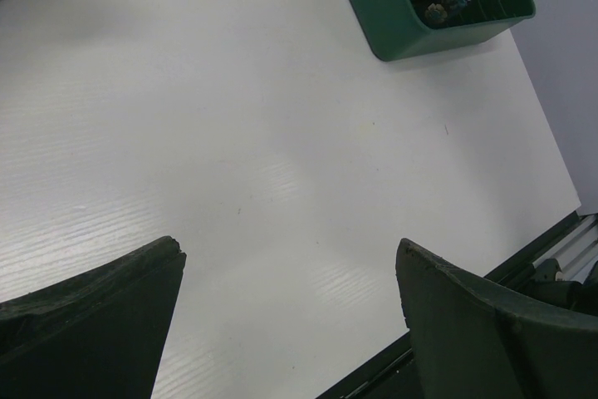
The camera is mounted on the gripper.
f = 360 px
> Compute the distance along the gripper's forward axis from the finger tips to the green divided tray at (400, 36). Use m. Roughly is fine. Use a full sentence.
Measured along the approach axis, the fingertips are short of the green divided tray at (400, 36) by 0.35 metres.
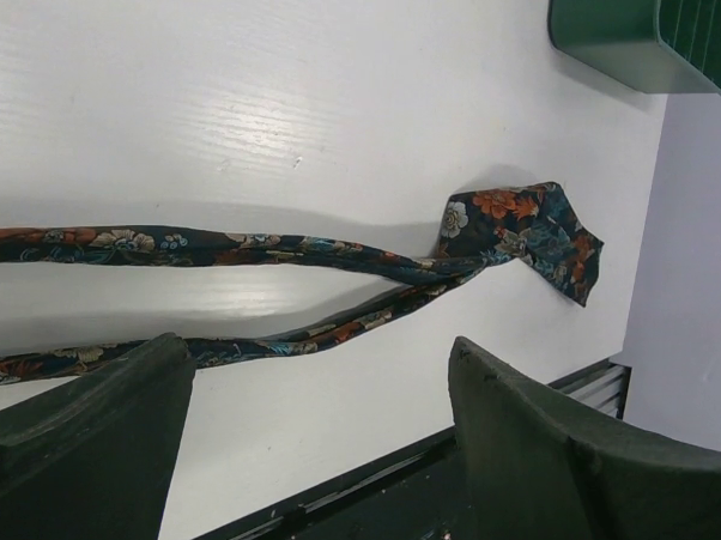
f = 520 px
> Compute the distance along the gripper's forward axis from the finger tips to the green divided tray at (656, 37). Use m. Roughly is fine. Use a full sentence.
Measured along the approach axis, the fingertips are short of the green divided tray at (656, 37) by 0.30 metres.
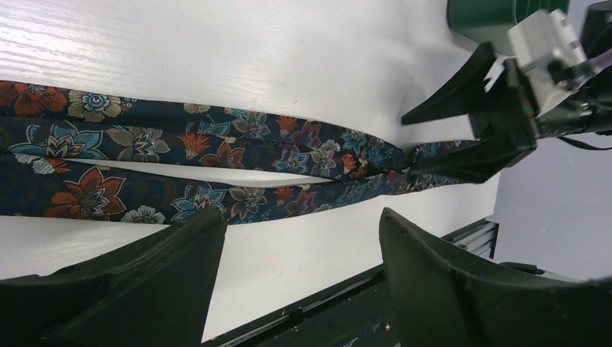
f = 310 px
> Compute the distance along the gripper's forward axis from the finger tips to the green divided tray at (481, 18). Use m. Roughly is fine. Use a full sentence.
Measured along the approach axis, the fingertips are short of the green divided tray at (481, 18) by 0.33 metres.
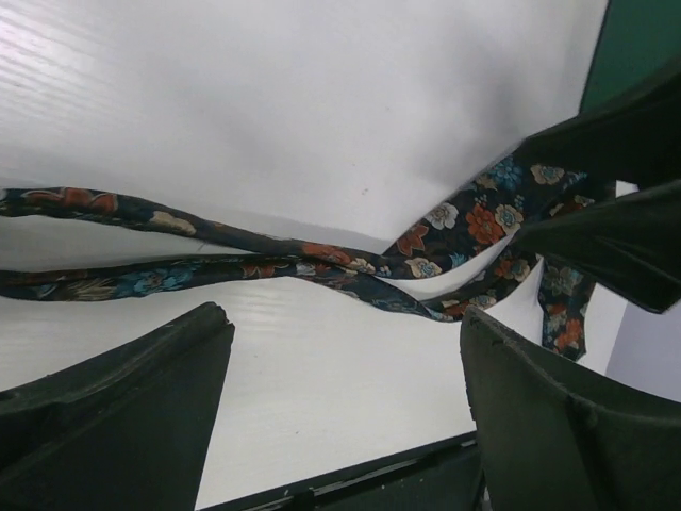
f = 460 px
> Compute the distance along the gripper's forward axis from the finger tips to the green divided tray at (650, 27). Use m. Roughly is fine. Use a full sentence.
Measured along the approach axis, the fingertips are short of the green divided tray at (650, 27) by 0.34 metres.
